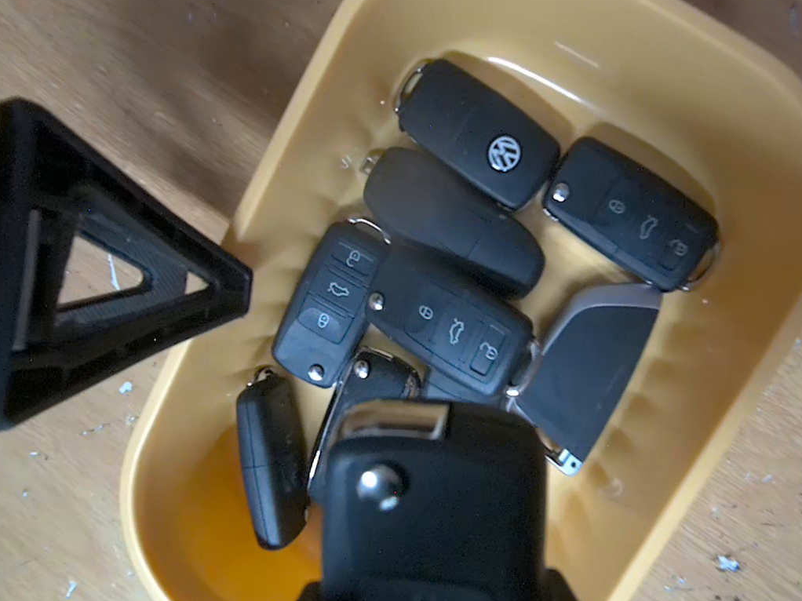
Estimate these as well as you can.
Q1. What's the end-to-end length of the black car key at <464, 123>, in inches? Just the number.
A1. 2.6

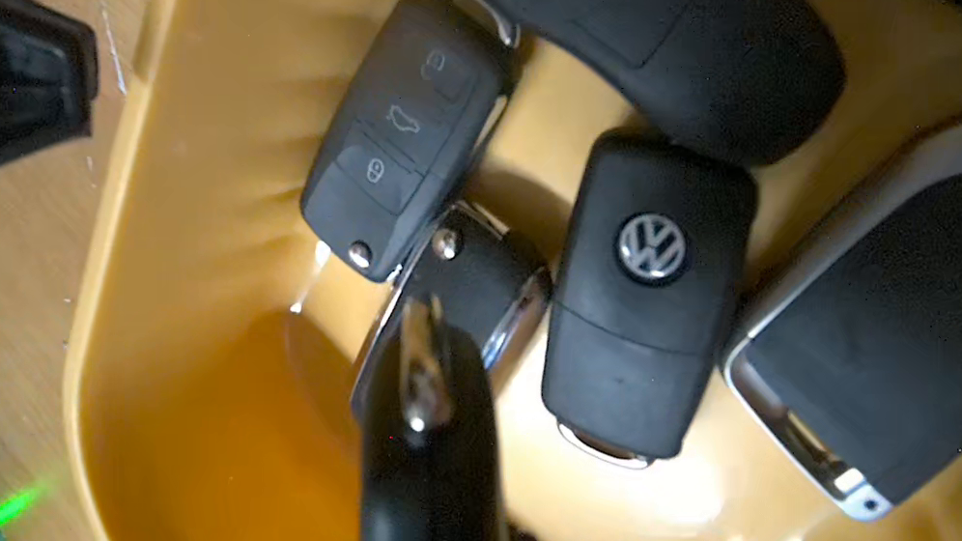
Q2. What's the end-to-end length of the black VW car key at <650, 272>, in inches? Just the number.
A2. 2.4

